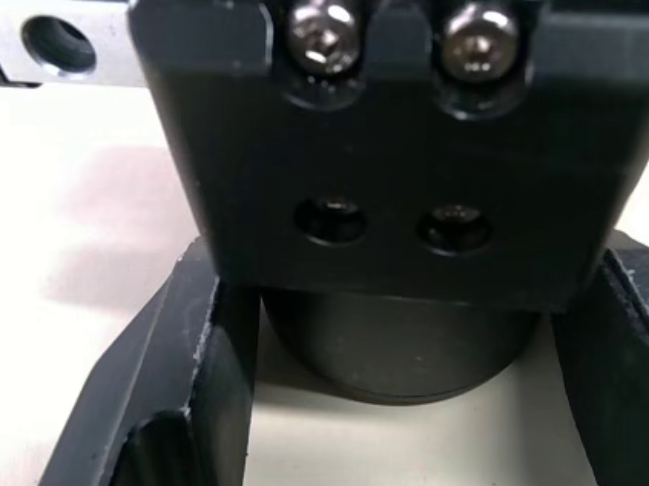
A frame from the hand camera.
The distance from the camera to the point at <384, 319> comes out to 6.9 centimetres.
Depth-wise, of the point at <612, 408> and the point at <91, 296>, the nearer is the point at <612, 408>.
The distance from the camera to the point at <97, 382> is 6.2 centimetres.
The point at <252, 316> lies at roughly 7.9 centimetres from the camera.
